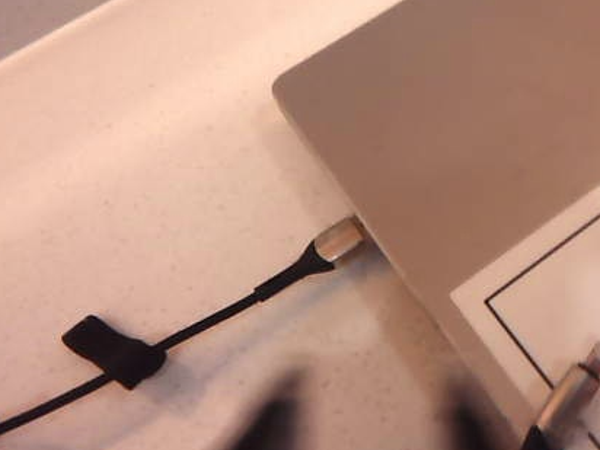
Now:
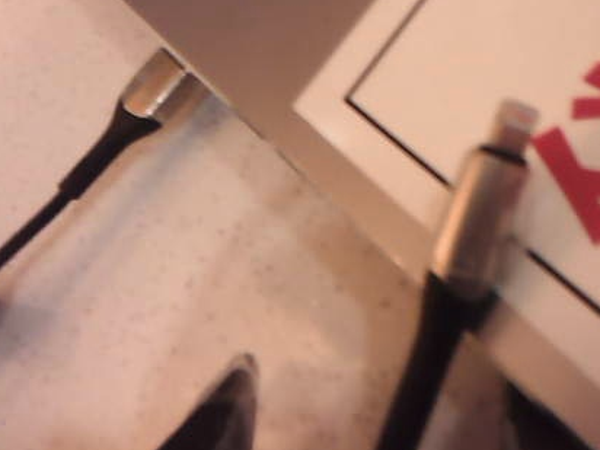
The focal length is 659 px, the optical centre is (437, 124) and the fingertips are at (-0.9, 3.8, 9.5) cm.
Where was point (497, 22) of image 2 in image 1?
[590, 288]
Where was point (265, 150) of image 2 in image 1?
[399, 306]
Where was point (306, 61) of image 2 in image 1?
[462, 268]
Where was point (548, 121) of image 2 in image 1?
out of view
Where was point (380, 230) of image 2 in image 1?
[496, 392]
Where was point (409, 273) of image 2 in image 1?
[511, 424]
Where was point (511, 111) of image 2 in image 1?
[599, 349]
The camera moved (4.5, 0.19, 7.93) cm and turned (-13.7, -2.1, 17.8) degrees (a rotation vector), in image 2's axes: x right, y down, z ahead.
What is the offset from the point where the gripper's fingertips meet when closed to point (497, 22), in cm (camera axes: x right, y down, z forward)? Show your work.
In image 1: (590, 288)
Lens distortion: small
With the camera's turn undone = (590, 288) rotated by (13.7, 2.1, -17.8) degrees = (630, 73)
Parallax in x = 630 - 497 = 133 px
Pixels from centre = 630 - 437 = 193 px
Depth = (focal length × move right - pixels from centre × move ahead) / parallax = (659 × 4.5 - 193 × 7.93) / 133 = (2965.5 - 1530.49) / 133 = 1435.01 / 133 = 10.8 cm
Right of the camera = (x - centre x) × depth / focal length = (497 - 437) × 10.8 / 659 = 1.0 cm
Down from the camera = (y - centre y) × depth / focal length = (22 - 124) × 10.8 / 659 = -1.7 cm
Offset = (right, down, depth) - fingertips = (1.0, -1.7, 10.8) - (-0.9, 3.8, 9.5) = (1.9, -5.5, 1.3) cm
Between the fingers? no
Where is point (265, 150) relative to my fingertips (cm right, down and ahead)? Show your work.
In image 1: (399, 306)
Lens distortion: small
With the camera's turn undone = (399, 306) rotated by (13.7, 2.1, -17.8) degrees = (455, 145)
Parallax in x = 455 - 265 = 190 px
Pixels from centre = 455 - 437 = 18 px
Depth = (focal length × move right - pixels from centre × move ahead) / parallax = (659 × 4.5 - 18 × 7.93) / 190 = (2965.5 - 142.74) / 190 = 2822.76 / 190 = 14.9 cm
Right of the camera = (x - centre x) × depth / focal length = (265 - 437) × 14.9 / 659 = -3.9 cm
Down from the camera = (y - centre y) × depth / focal length = (150 - 124) × 14.9 / 659 = 0.6 cm
Offset = (right, down, depth) - fingertips = (-3.9, 0.6, 14.9) - (-0.9, 3.8, 9.5) = (-3.0, -3.2, 5.4) cm
Between the fingers? no
